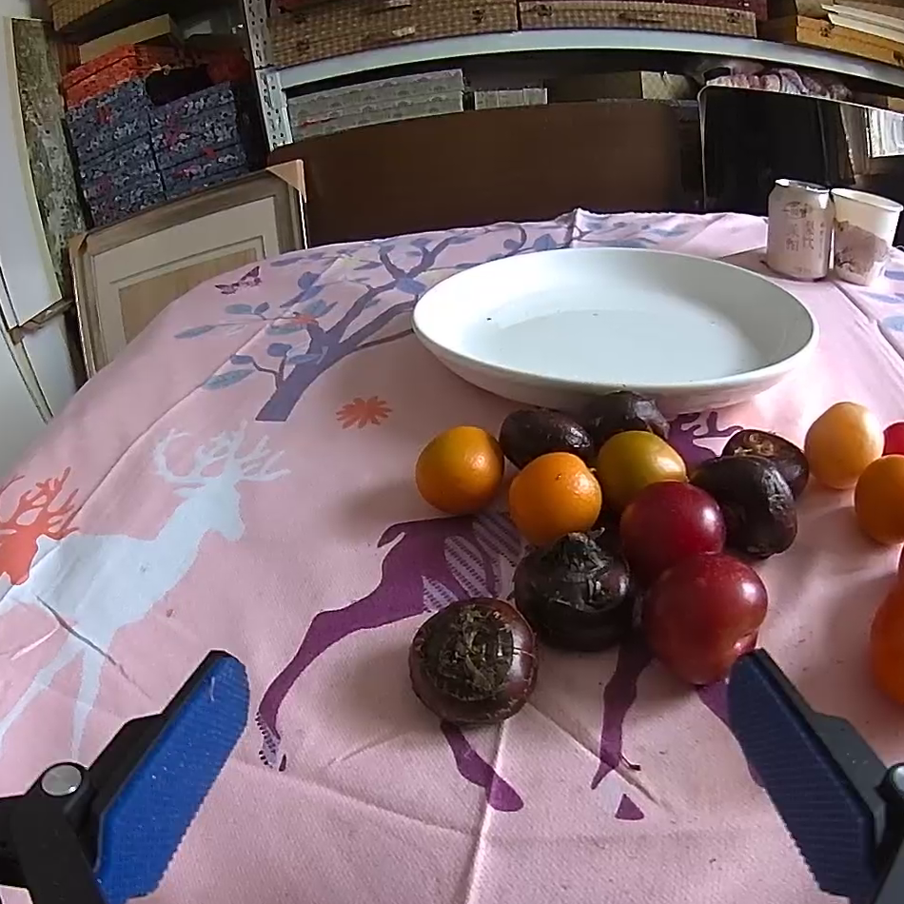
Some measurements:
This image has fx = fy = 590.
The paper cup at 862,217 should sit in the middle of the final image. Trimming is not allowed, only adding canvas: which side, right or left?
a) right
b) left
=> a) right
Viewed from the camera, which direction does the paper cup at 862,217 move if it trades places with the dark brown round fruit at 476,651: left or right?
a) left
b) right
=> a) left
Would the dark brown round fruit at 476,651 need a longer hook than the paper cup at 862,217 to pull it in to the camera?
a) no
b) yes
=> a) no
Pulled directly away from the camera, would the paper cup at 862,217 lead the way ahead of the dark brown round fruit at 476,651?
a) yes
b) no
=> a) yes
Right or left: which direction should I push the white plate at 693,333 to widen its gap from the photo's centre line?
a) right
b) left
=> a) right
Scanning this photo from bottom to top, which of the dark brown round fruit at 476,651 or the paper cup at 862,217 do you reach last?
a) the dark brown round fruit
b) the paper cup
=> b) the paper cup
